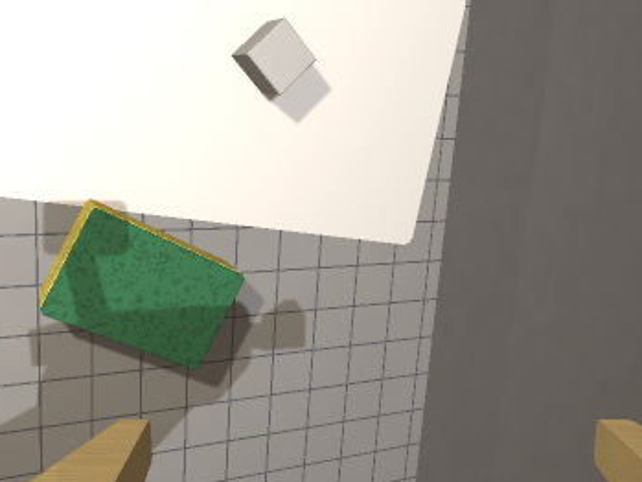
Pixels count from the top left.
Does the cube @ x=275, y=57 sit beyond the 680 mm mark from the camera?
No.

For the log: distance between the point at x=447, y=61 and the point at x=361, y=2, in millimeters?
90

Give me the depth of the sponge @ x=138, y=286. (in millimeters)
390

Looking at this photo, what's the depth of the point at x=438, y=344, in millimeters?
1714

